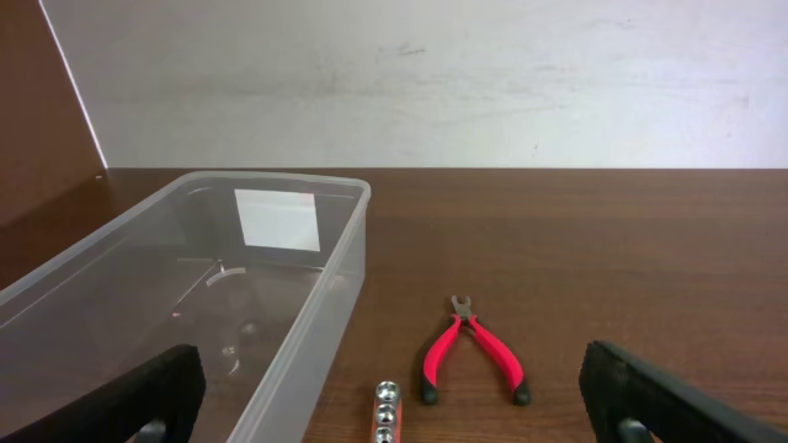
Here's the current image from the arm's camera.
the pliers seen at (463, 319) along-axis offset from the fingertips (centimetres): 19.1
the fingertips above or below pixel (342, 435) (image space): above
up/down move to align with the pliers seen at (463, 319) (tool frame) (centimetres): down: 14.4
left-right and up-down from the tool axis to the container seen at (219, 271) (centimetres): left: 18.1, then down: 15.3
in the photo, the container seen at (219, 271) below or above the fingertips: above
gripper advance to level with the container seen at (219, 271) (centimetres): 27.5
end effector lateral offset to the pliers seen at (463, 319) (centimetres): right: 5.6
